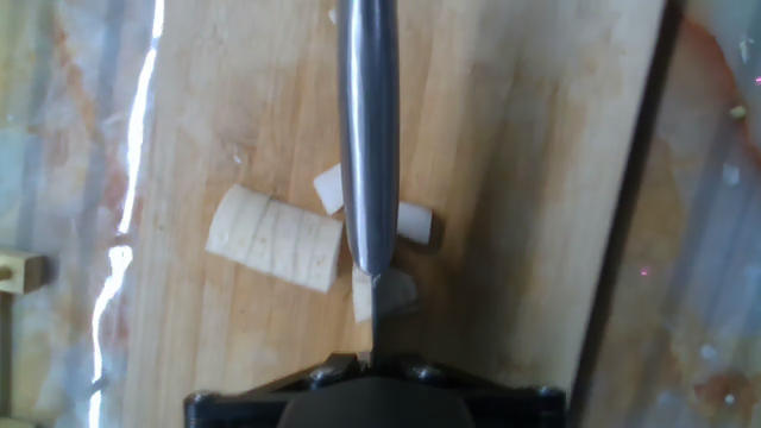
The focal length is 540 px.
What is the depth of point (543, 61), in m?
0.246
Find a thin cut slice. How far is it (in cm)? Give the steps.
Location: (291, 214)
Endpoints: (280, 277), (291, 208)
Size in pixels = √((291 − 280)² + (277 − 208)²) = 70 px
Actual size ≈ 3.4 cm
Depth = focal length × actual size / size in pixels = 540 × 3.4 / 70 = 26.2 cm
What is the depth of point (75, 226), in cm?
31.2
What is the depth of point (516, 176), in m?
0.256
